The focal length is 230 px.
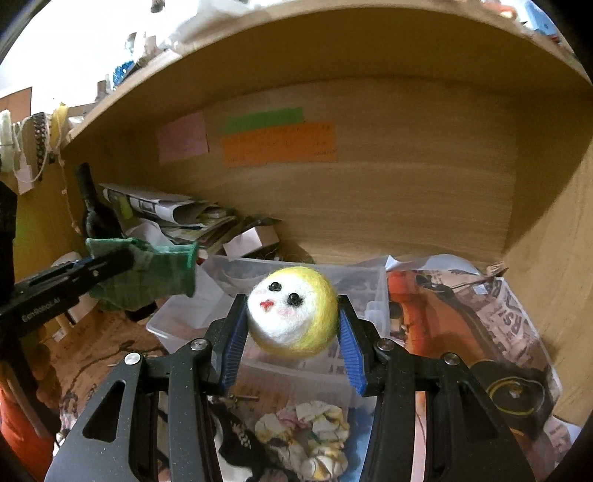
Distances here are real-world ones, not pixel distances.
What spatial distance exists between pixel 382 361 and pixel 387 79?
339mm

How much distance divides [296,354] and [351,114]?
319 mm

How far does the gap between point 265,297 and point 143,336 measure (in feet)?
1.034

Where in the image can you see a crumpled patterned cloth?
(311, 441)

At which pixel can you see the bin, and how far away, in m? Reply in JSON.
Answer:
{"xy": [371, 297], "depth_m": 0.303}

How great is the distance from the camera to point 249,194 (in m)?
0.405

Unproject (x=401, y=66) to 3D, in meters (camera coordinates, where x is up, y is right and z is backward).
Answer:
(0.206, 0.127, -0.178)

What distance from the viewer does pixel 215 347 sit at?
2.96 inches

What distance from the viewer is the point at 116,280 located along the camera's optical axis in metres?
0.151

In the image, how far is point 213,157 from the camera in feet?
1.286

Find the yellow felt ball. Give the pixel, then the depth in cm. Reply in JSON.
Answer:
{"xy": [293, 310], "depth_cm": 9.7}

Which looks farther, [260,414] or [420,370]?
[260,414]

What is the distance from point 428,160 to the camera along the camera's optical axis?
0.910ft

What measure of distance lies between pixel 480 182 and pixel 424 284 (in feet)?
0.672

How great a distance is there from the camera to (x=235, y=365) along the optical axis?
81mm

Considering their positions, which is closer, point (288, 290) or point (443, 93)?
point (288, 290)

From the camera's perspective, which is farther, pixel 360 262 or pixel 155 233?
pixel 360 262

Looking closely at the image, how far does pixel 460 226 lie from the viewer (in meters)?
0.301

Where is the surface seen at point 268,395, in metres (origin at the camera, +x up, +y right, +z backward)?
(-0.161, -0.025, -0.207)

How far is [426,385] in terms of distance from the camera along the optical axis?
0.060 m
